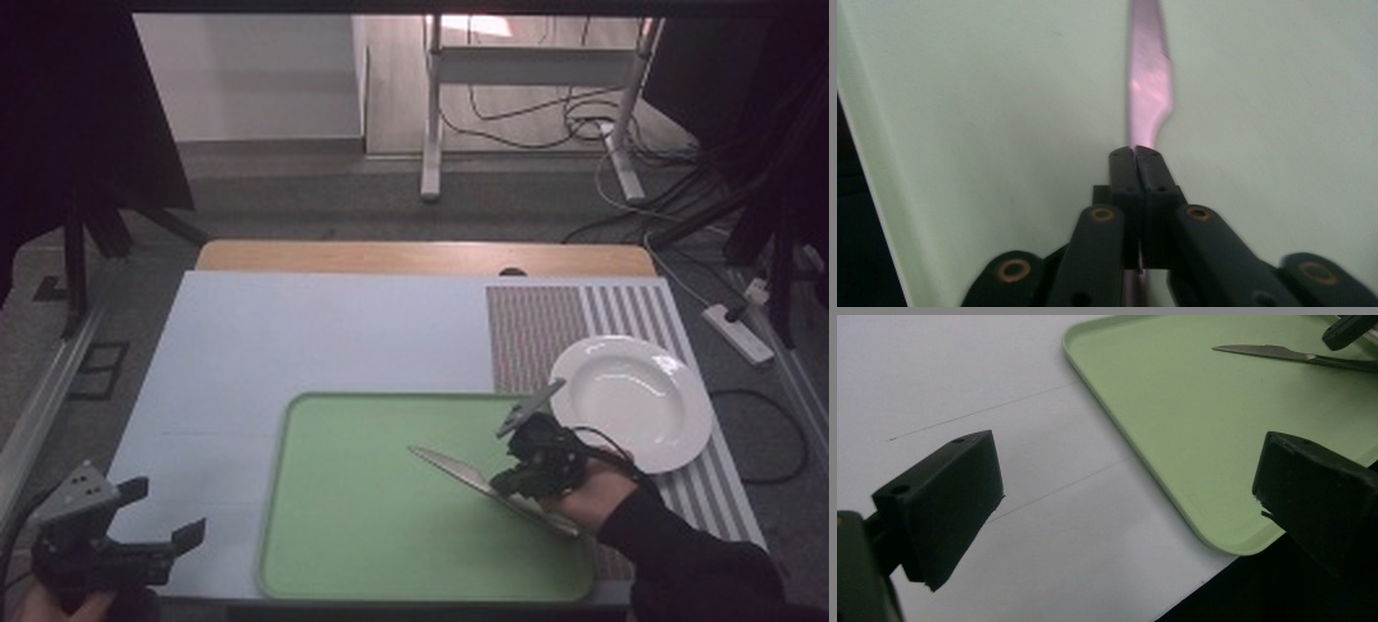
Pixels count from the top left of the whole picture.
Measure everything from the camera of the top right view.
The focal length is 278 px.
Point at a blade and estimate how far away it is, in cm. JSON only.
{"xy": [1146, 82], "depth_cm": 13.7}
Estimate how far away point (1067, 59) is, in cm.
14.8
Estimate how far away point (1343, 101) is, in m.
0.119
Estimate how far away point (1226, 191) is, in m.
0.122
